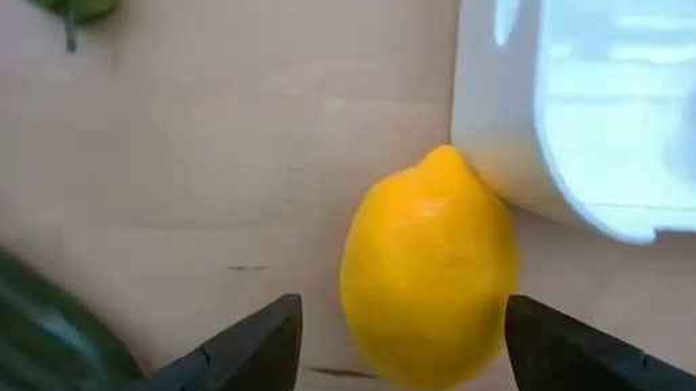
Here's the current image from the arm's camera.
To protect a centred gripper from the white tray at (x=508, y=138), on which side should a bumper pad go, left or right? right
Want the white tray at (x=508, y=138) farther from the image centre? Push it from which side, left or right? left
